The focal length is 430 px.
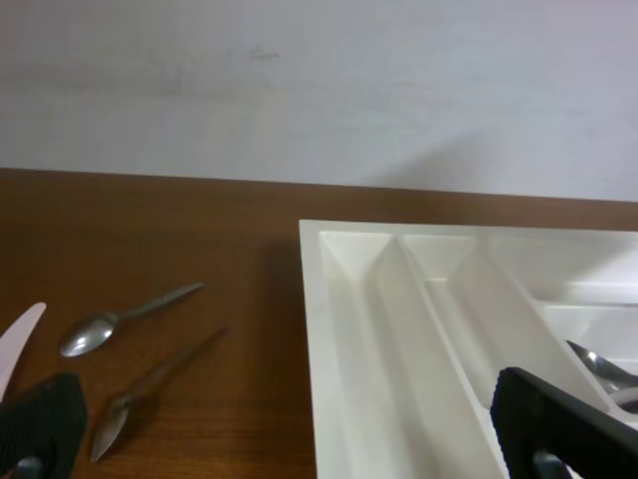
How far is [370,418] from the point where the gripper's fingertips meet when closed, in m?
0.227

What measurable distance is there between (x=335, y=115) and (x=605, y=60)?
34.2cm

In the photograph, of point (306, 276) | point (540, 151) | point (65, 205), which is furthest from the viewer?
point (540, 151)

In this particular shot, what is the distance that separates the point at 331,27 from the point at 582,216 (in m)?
0.415

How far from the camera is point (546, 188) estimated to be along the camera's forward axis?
0.642 metres

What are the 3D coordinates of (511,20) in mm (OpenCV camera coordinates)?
(229, -262, 529)

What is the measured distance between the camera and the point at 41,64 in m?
0.520

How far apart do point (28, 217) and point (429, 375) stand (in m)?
0.461

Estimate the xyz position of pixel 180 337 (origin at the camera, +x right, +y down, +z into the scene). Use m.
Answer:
(-0.112, 0.078, 0.340)

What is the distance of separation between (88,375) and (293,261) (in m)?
0.217

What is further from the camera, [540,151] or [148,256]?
[540,151]

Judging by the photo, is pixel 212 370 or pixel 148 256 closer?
pixel 212 370

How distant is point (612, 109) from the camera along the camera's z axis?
0.590m

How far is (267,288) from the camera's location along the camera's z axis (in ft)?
1.332

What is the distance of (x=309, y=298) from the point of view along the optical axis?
1.041ft

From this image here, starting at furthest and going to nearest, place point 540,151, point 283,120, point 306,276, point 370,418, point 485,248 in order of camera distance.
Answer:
point 540,151 → point 283,120 → point 485,248 → point 306,276 → point 370,418

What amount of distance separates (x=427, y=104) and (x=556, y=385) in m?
0.390

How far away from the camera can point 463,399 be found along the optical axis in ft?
0.881

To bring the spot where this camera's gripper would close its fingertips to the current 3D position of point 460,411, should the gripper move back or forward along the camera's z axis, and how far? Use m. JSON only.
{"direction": "forward", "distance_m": 0.176}

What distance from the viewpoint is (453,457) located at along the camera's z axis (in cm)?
26.9

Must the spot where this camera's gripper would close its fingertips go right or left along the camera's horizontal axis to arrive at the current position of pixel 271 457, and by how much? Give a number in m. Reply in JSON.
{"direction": "left", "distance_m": 0.022}

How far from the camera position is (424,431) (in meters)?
0.295

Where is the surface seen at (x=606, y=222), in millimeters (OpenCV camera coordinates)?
(379, -22, 589)

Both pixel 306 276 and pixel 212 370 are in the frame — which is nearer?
pixel 212 370

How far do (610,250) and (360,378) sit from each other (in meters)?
0.290

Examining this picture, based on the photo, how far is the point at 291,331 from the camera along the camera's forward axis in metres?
0.357

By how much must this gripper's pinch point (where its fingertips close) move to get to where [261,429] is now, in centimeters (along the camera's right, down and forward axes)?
(-3.1, 8.9, 18.2)
